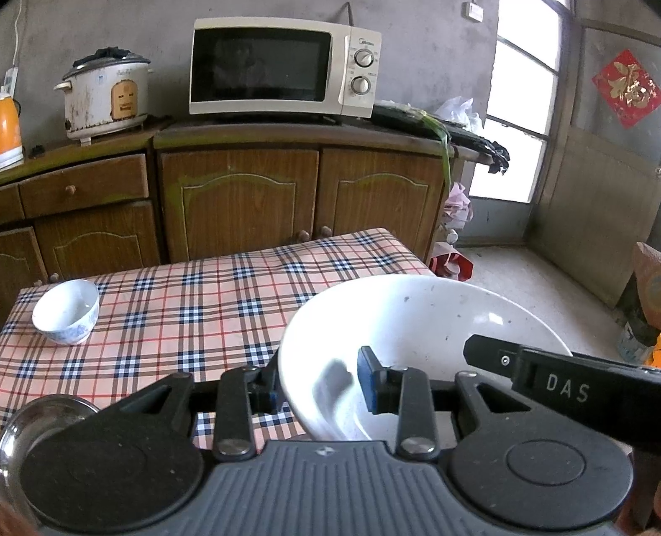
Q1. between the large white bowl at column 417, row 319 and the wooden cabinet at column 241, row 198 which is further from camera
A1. wooden cabinet

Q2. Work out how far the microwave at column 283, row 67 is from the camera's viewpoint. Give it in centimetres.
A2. 62.8

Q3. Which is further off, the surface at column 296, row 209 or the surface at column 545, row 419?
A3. surface at column 296, row 209

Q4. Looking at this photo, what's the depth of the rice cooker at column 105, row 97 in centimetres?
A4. 56.5

